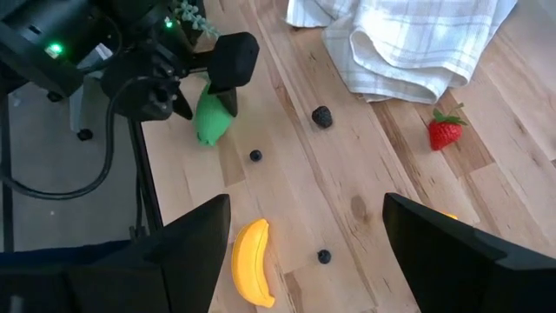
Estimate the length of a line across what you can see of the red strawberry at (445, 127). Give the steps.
Real size ≈ 3.8 cm
Opposite edges: (429, 130), (465, 124)
Size in pixels = √((465 − 429)² + (130 − 124)²) = 36 px
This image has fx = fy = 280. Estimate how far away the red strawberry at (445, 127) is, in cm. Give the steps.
Distance from the camera = focal length × real size ÷ size in pixels = 280 × 3.8 ÷ 36 = 29.6 cm
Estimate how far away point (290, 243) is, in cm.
33.6
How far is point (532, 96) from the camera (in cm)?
30.7
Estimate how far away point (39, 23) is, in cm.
19.0
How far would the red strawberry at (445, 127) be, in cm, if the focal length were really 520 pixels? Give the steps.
Distance from the camera = focal length × real size ÷ size in pixels = 520 × 3.8 ÷ 36 = 54.9 cm
